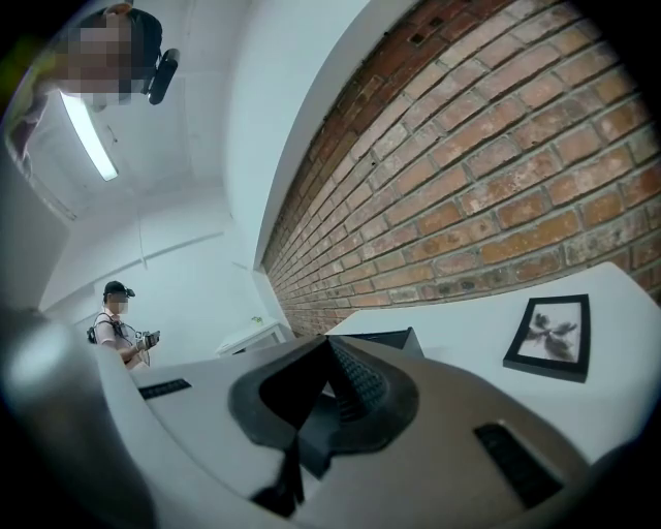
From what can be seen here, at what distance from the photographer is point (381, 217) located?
0.445m

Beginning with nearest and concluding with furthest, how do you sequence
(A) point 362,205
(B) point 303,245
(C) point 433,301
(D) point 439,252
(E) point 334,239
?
1. (D) point 439,252
2. (C) point 433,301
3. (A) point 362,205
4. (E) point 334,239
5. (B) point 303,245

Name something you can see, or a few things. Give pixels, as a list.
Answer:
- person (122, 324)

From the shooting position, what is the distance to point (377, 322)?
0.476m

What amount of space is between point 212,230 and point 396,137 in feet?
8.189

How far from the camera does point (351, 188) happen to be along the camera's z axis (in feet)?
1.619

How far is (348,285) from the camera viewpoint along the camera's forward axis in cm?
68.2

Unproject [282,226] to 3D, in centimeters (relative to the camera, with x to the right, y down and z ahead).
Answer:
(-34.6, -24.9, 105.6)

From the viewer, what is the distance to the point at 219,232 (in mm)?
1964

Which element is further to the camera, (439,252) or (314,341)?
(439,252)

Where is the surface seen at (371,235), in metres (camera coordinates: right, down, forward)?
(0.129, -0.089, 0.496)

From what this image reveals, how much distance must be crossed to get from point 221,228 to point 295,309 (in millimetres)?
1678

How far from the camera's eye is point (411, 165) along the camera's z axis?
323 mm

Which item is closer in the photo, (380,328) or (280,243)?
(380,328)

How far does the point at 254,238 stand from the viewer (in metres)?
1.237

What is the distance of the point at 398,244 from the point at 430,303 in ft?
0.646

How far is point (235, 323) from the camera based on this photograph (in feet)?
5.759

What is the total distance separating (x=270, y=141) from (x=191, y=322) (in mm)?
2207
